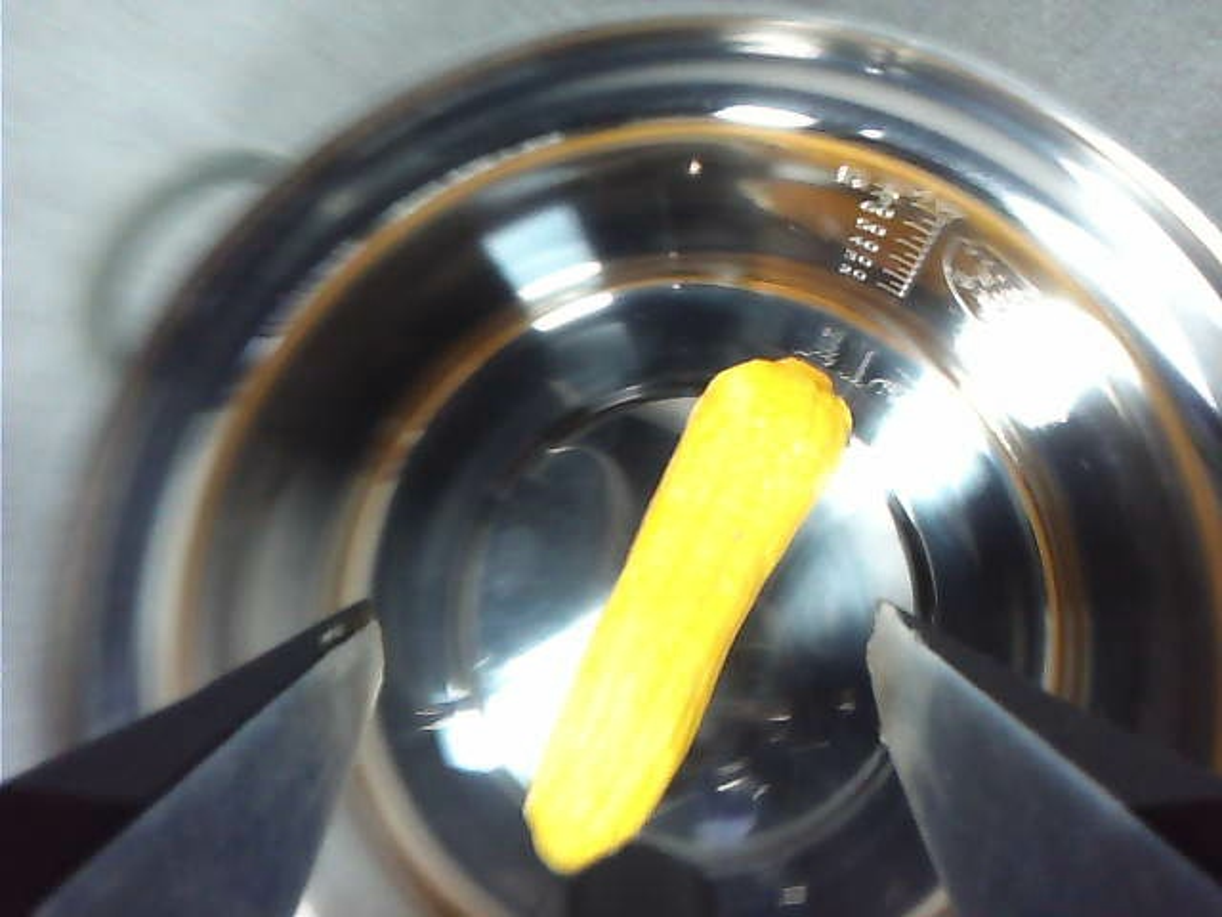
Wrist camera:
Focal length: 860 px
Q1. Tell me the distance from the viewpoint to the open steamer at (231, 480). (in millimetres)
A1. About 189 millimetres.

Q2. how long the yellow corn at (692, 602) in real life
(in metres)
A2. About 0.135 metres.

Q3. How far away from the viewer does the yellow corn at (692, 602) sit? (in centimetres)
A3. About 20.0 centimetres.

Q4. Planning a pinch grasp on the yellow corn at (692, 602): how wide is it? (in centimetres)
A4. About 3.0 centimetres.

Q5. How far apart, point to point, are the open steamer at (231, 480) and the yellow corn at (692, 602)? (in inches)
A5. About 4.2 inches.

